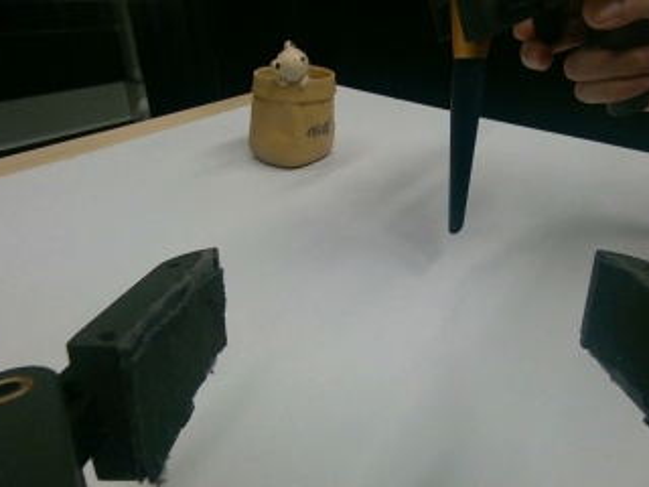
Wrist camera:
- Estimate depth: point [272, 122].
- 39.3 cm from the camera.
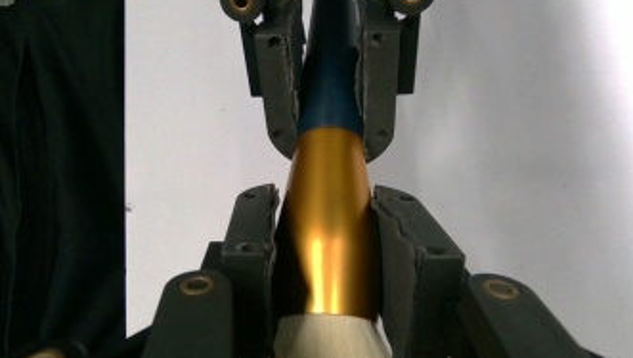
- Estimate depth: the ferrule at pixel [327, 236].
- 7.8 cm from the camera.
